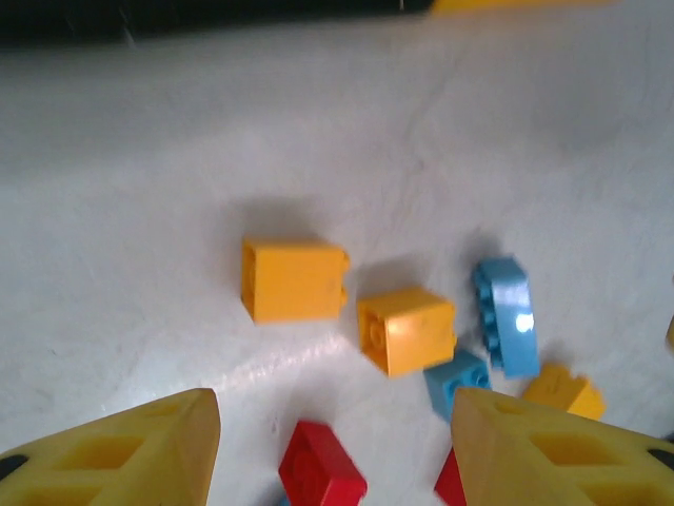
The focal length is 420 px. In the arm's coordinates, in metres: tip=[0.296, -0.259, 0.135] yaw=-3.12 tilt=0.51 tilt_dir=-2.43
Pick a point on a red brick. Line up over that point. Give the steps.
Red brick: at (321, 466)
Spot straight below the gripper: (251, 314)
Gap right in the image ~ 0.028 m
Gap up in the image ~ -0.074 m
Image right, in the arm's axes = (cos(yaw), sin(yaw)) = (cos(-3.12), sin(-3.12)) = (-1.000, -0.022)
Image up, in the arm's axes = (-sin(yaw), cos(yaw)) = (0.022, -1.000)
Move = gap right * image right + gap up * image up = 0.028 * (-1.000, -0.022) + (-0.074) * (0.022, -1.000) = (-0.030, 0.073) m
Target = tip + move = (0.296, -0.259) + (-0.030, 0.073) = (0.266, -0.186) m
Distance to move = sqrt((-0.030)**2 + 0.073**2) = 0.079 m
Lined up before moving (within 0.02 m)? 0.079 >= 0.02, so no
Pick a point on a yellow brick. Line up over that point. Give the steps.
Yellow brick: at (293, 280)
Spot straight below the gripper: (251, 314)
Gap right in the image ~ 0.017 m
Gap up in the image ~ 0.013 m
Image right, in the arm's axes = (cos(yaw), sin(yaw)) = (cos(-3.12), sin(-3.12)) = (-1.000, -0.022)
Image up, in the arm's axes = (-sin(yaw), cos(yaw)) = (0.022, -1.000)
Move = gap right * image right + gap up * image up = 0.017 * (-1.000, -0.022) + 0.013 * (0.022, -1.000) = (-0.017, -0.013) m
Target = tip + move = (0.296, -0.259) + (-0.017, -0.013) = (0.279, -0.272) m
Distance to move = sqrt((-0.017)**2 + (-0.013)**2) = 0.021 m
Lined up before moving (within 0.02 m)? 0.021 >= 0.02, so no
